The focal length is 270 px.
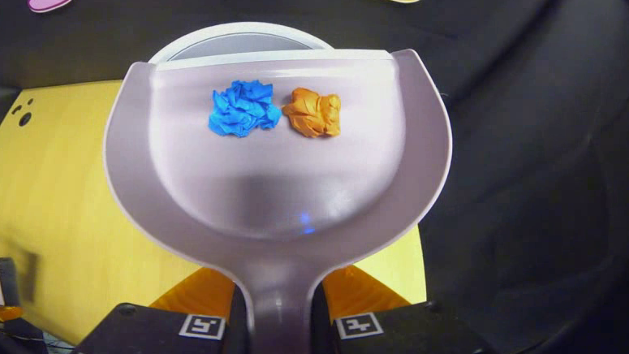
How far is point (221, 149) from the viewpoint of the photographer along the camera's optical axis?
15.8cm

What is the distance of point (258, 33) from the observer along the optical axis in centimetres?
23.4

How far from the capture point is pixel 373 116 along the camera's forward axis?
16.8 centimetres

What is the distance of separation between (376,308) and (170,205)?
12.9 centimetres

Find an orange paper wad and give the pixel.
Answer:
(313, 113)

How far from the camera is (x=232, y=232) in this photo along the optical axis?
0.15 metres

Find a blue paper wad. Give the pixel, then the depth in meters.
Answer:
(243, 109), 0.152 meters

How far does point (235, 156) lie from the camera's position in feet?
0.52

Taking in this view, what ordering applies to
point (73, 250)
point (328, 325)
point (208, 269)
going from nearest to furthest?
point (328, 325)
point (208, 269)
point (73, 250)

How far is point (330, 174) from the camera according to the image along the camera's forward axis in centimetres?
16.2

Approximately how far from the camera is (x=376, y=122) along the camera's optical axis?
16.8 cm

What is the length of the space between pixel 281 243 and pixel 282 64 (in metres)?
0.13

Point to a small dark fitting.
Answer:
(5, 282)

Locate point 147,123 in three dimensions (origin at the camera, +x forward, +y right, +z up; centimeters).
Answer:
(15.0, -11.6, 3.9)

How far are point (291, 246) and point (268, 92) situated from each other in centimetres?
10.8

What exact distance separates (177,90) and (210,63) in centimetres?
3.3

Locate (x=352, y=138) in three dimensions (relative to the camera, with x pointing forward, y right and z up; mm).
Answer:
(166, 25, 28)

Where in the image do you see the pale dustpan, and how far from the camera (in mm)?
(276, 187), 158 mm

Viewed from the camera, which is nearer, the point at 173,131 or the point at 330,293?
the point at 330,293

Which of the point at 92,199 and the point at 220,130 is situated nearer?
the point at 220,130

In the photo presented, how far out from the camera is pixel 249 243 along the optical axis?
0.469ft
